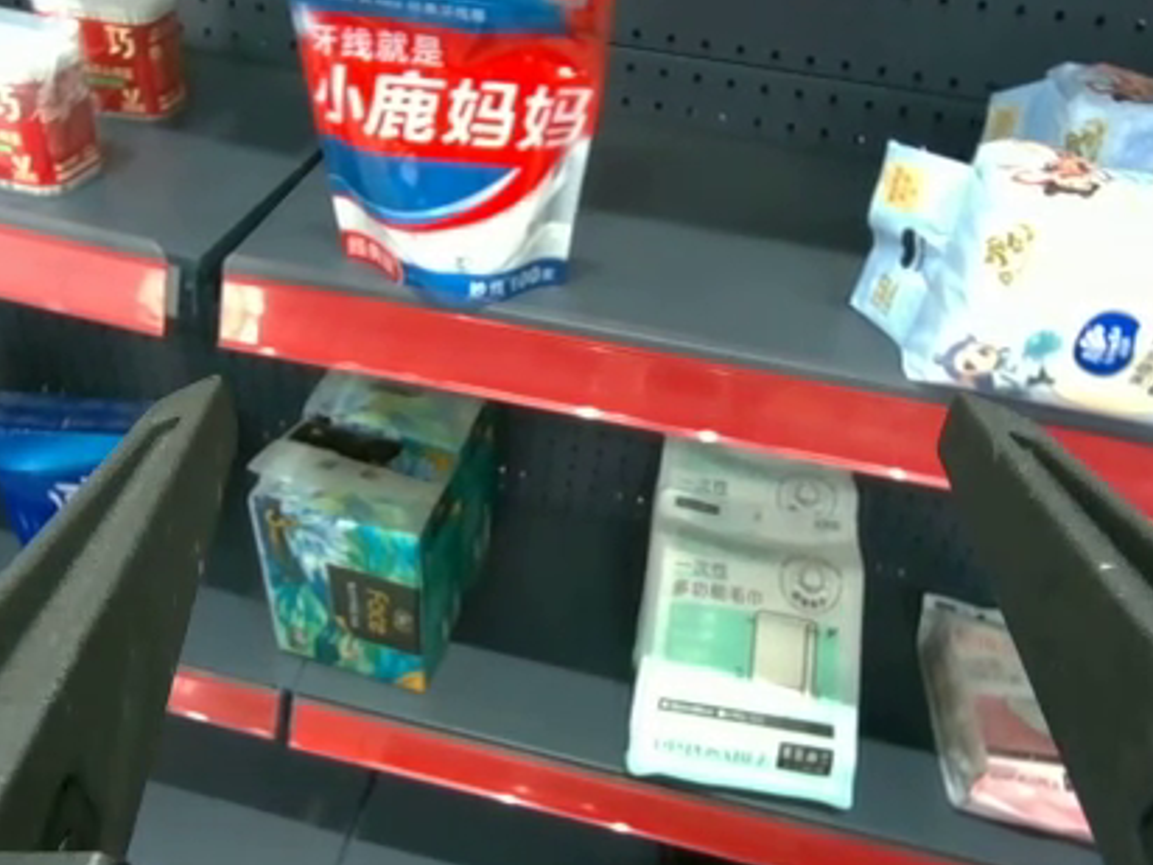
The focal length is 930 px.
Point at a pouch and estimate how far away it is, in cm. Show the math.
Pixel: (443, 113)
Edges: (314, 123), (594, 123)
Size in pixels = 594 − 314 = 280 px
True size ≈ 13.6 cm
Distance from the camera = focal length × true size / size in pixels = 930 × 13.6 / 280 = 45.2 cm
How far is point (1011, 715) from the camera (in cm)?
74.6
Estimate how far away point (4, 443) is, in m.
0.728
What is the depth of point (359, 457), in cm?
67.6
